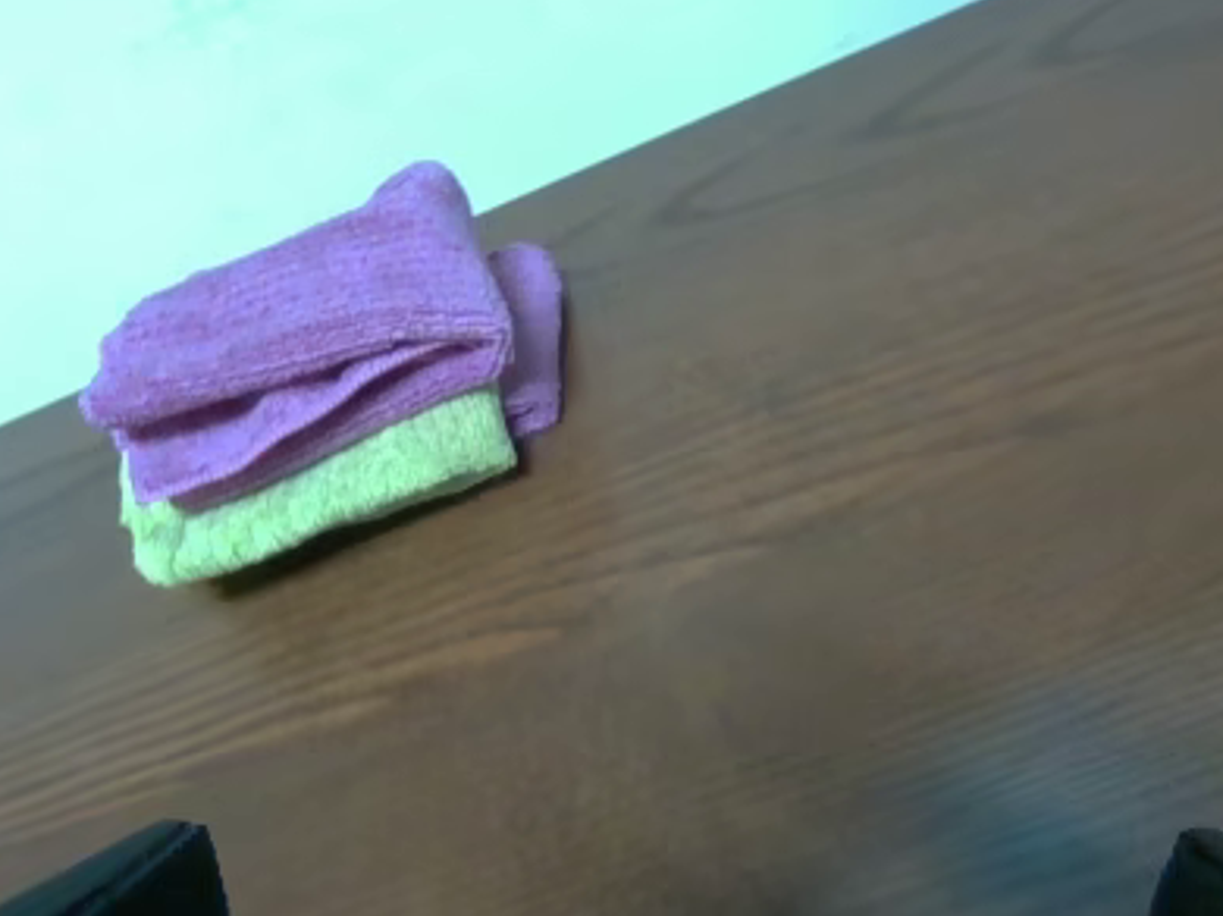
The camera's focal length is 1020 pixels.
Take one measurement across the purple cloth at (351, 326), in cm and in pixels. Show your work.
Physical span ≈ 19.2 cm
Edge pixels: (92, 385), (561, 279)
Span in pixels = √((561 - 92)² + (385 - 279)²) = 481 px
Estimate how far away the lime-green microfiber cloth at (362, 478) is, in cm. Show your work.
Physical span ≈ 14.0 cm
Edge pixels: (132, 532), (508, 445)
Span in pixels = √((508 - 132)² + (532 - 445)²) = 386 px
Depth = focal length × physical span / span in pixels = 1020 × 14.0 / 386 = 37.0 cm
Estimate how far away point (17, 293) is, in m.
0.580
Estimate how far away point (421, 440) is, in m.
0.375
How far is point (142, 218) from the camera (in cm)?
56.9
